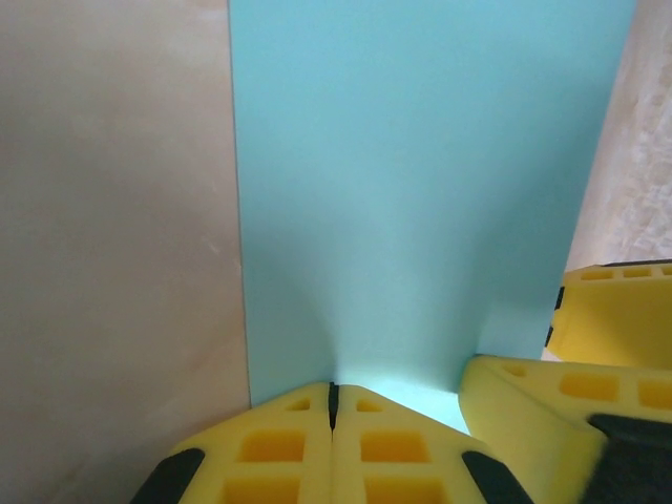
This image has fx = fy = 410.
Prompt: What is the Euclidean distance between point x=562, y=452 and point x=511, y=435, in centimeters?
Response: The distance is about 1.3 cm.

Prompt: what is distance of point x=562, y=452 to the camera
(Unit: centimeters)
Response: The camera is 7.2 cm from point x=562, y=452.

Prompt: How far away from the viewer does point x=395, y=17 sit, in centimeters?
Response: Point x=395, y=17 sits about 6.7 cm away.

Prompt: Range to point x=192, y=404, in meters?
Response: Its depth is about 0.071 m.

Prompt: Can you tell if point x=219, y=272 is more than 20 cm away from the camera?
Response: No

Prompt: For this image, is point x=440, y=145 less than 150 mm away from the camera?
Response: Yes

